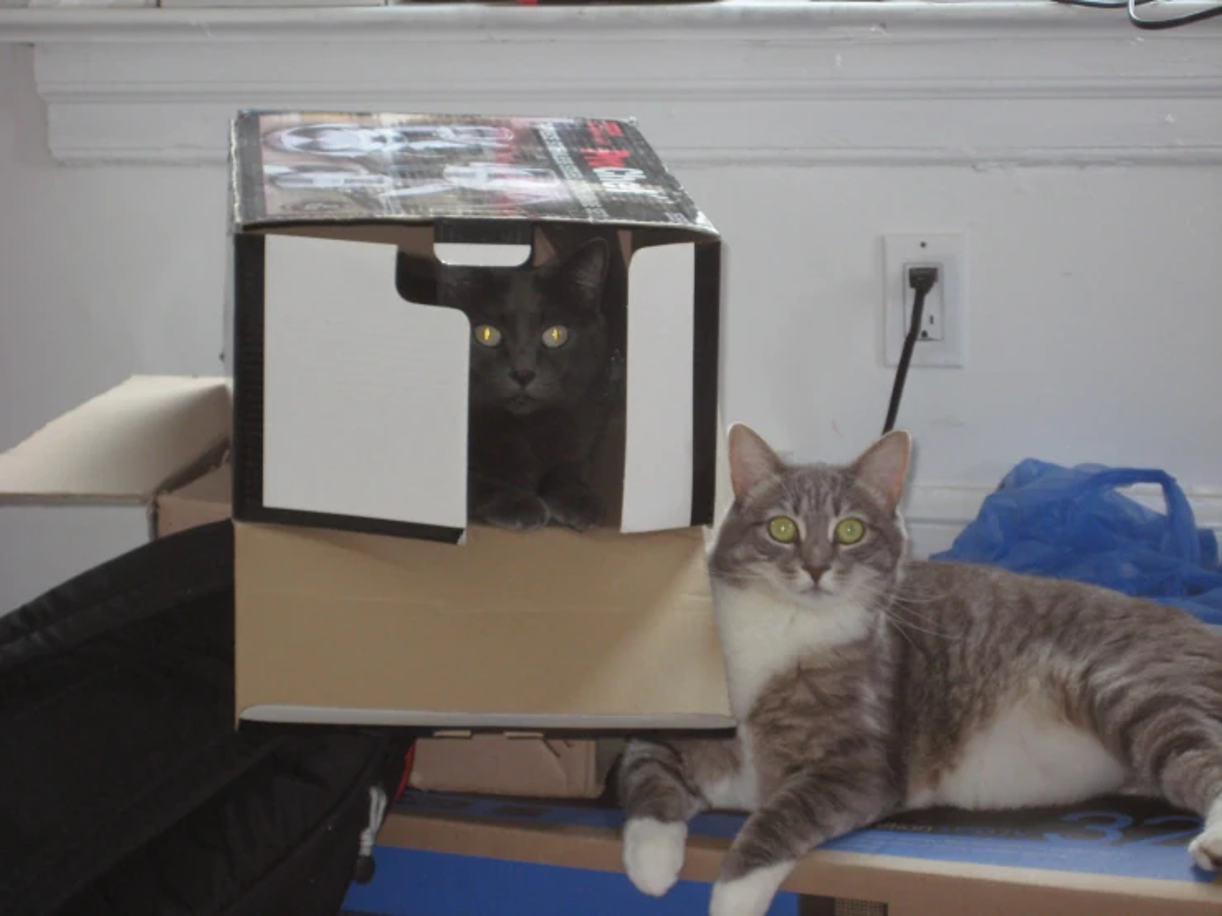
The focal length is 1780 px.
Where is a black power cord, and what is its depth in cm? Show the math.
Location: (910, 341)
Edge pixels: (885, 434), (926, 268)
Size in pixels = √((926 − 885)² + (434 − 268)²) = 171 px
Physical size ≈ 15.0 cm
Depth = focal length × physical size / size in pixels = 1780 × 15.0 / 171 = 156.1 cm
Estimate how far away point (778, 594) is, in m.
1.281
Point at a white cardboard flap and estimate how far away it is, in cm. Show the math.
Location: (359, 387)
Edge pixels: (313, 238), (402, 520)
Size in pixels = √((402 − 313)² + (520 − 238)²) = 296 px
Physical size ≈ 17.2 cm
Depth = focal length × physical size / size in pixels = 1780 × 17.2 / 296 = 103.4 cm
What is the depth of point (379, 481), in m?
1.061
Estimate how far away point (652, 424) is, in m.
1.081
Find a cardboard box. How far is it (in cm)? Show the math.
Location: (405, 420)
Edge pixels: (420, 118), (505, 728)
Size in pixels = √((505 − 420)² + (728 − 118)²) = 616 px
Physical size ≈ 36.8 cm
Depth = focal length × physical size / size in pixels = 1780 × 36.8 / 616 = 106.3 cm
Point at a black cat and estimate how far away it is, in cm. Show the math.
Location: (536, 387)
Edge pixels: (536, 268), (536, 526)
Size in pixels = 526 − 268 = 258 px
Physical size ≈ 17.3 cm
Depth = focal length × physical size / size in pixels = 1780 × 17.3 / 258 = 119.4 cm
